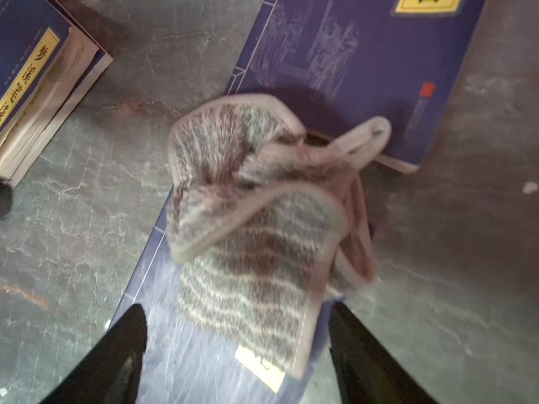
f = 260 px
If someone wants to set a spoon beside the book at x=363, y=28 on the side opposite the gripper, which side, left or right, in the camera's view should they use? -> Right.
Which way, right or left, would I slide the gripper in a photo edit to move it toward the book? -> Right.
